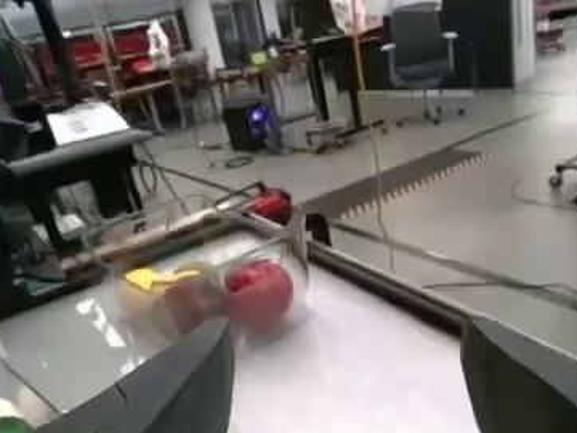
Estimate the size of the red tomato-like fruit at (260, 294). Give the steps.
Real span ≈ 7.2 cm
Edge pixels: (255, 260), (266, 331)
Span in the image = √((266 - 255)² + (331 - 260)²) = 72 px
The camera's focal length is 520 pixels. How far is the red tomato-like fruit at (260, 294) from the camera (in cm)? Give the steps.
Distance from the camera = focal length × real span / span in the image = 520 × 7.2 / 72 = 52.0 cm
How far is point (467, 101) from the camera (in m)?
5.604
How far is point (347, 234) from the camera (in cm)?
311.4
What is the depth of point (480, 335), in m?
0.097
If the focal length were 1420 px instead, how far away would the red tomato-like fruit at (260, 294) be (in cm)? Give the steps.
Distance from the camera = focal length × real span / span in the image = 1420 × 7.2 / 72 = 142.0 cm
